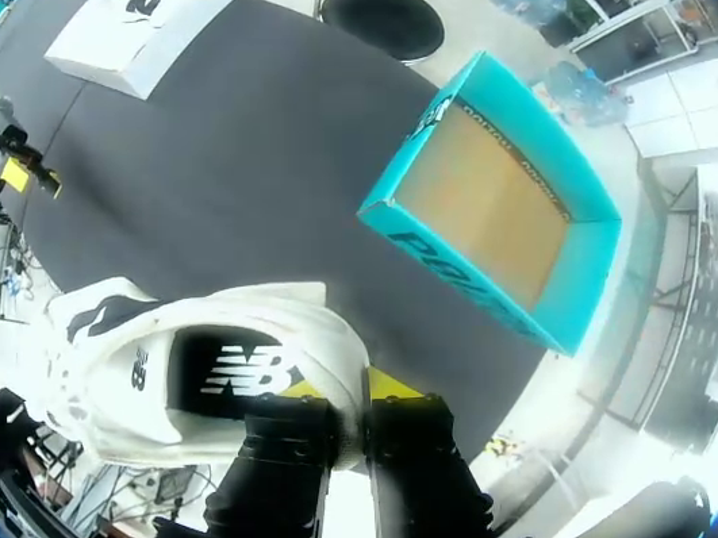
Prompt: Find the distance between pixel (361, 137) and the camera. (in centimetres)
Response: 41.6

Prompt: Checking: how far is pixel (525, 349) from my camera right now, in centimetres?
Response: 51.5

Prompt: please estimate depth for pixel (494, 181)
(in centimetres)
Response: 45.7

